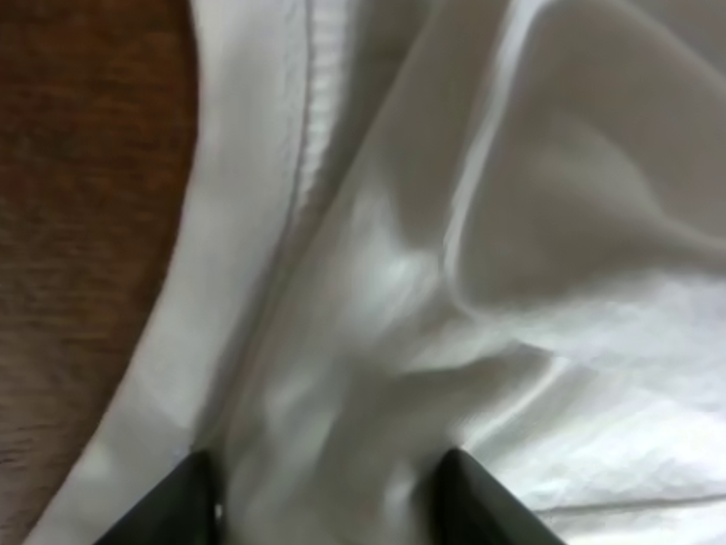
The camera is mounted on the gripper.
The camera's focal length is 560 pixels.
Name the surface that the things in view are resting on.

A dark brown, wood-like surface

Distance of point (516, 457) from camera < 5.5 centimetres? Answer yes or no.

No.

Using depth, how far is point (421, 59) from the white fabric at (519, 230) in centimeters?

Measured point to point, point (421, 59) and the white fabric at (519, 230) are 3.0 centimetres apart.

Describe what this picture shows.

A close-up, slightly blurry view of crumpled white fabric with a stitched hem on a dark brown surface, with two dark gripper fingertips at the bottom edge.

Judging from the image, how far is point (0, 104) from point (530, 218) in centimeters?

A string stretched from point (0, 104) to point (530, 218) would measure 7.9 centimetres.

